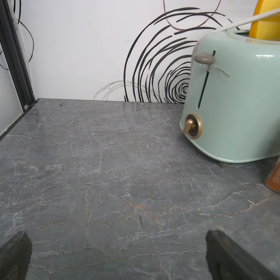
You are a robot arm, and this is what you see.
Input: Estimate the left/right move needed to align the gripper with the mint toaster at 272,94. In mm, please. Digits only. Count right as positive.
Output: +179
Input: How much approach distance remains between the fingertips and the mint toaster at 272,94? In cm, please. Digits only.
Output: 15.0
